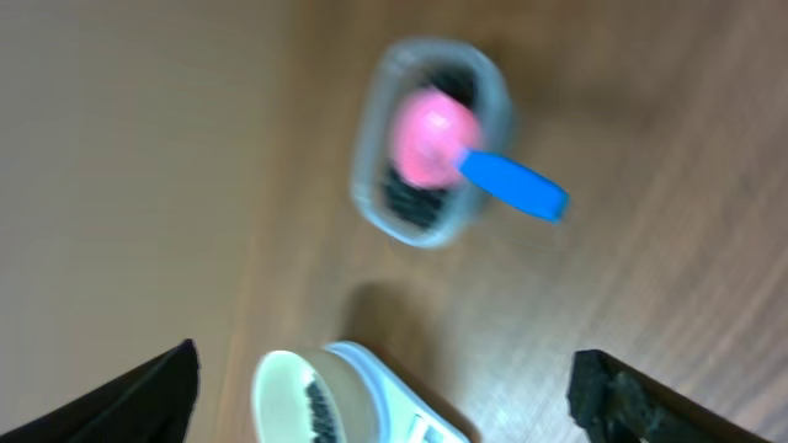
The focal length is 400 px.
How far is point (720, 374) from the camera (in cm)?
25.8
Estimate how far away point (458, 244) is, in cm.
39.1
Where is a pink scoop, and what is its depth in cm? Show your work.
Position in the image: (436, 124)
Edge pixels: (411, 183), (453, 99)
Size in pixels = sqrt((453 - 411)^2 + (183 - 99)^2) = 94 px
Physical size: about 7.5 cm
Depth = focal length * physical size / size in pixels = 400 * 7.5 / 94 = 31.9 cm
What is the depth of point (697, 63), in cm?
25.9
